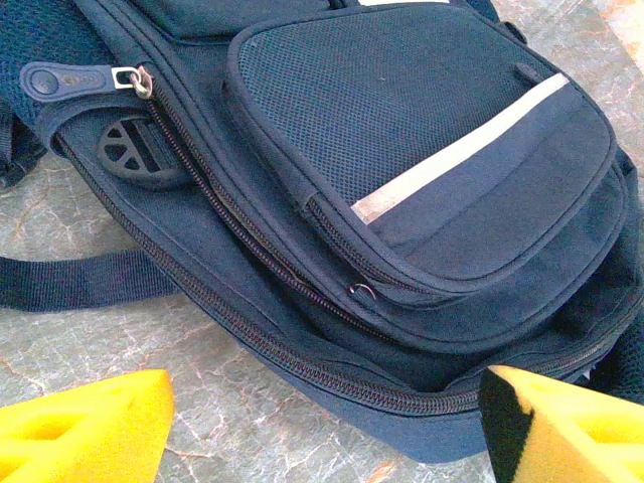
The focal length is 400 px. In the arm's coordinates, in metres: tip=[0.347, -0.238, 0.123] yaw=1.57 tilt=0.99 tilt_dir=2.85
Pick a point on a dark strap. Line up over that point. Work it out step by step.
Dark strap: pixel (79, 283)
Going straight down, the gripper lands at: (232, 416)
Offset right in the image: about -0.076 m
Offset up in the image: about 0.055 m
Image right, in the arm's axes = (cos(yaw), sin(yaw)) = (cos(1.57), sin(1.57)) = (0.001, 1.000)
Image up, in the arm's axes = (-sin(yaw), cos(yaw)) = (-1.000, 0.001)
Move = offset right * image right + offset up * image up = -0.076 * (0.001, 1.000) + 0.055 * (-1.000, 0.001) = (-0.055, -0.076) m
Target = tip + move = (0.347, -0.238) + (-0.055, -0.076) = (0.292, -0.314) m
Distance to move = sqrt((-0.055)^2 + (-0.076)^2) = 0.094 m
Lined up before the move (within 0.02 m)? 0.094 >= 0.02, so no
